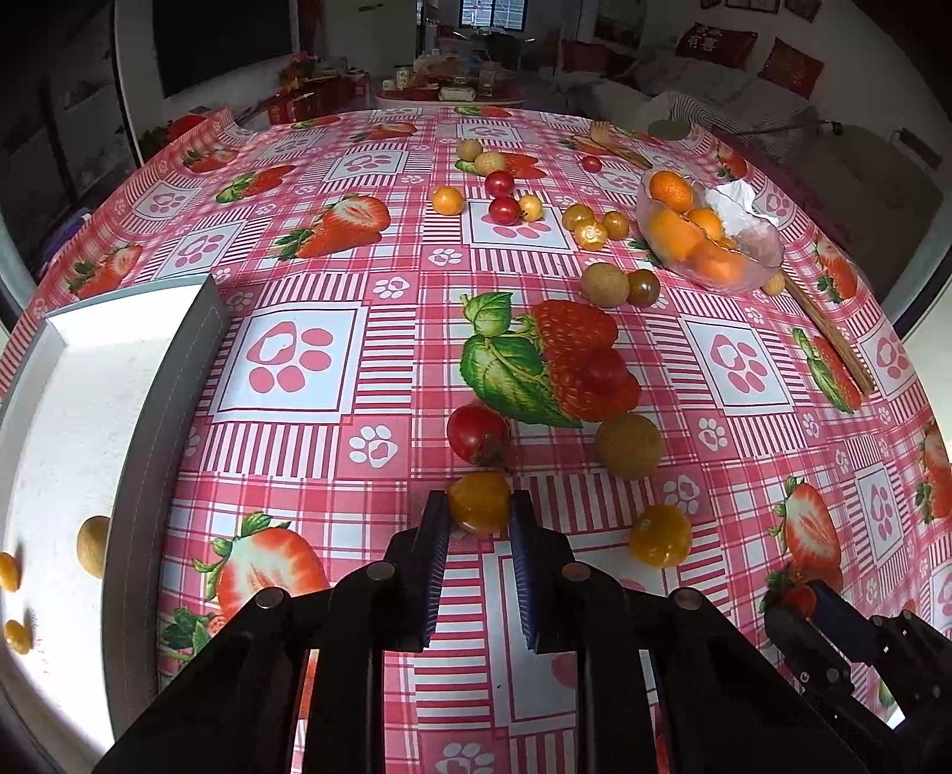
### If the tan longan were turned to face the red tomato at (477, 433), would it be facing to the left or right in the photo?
Left

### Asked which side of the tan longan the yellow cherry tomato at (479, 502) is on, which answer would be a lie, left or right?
Right

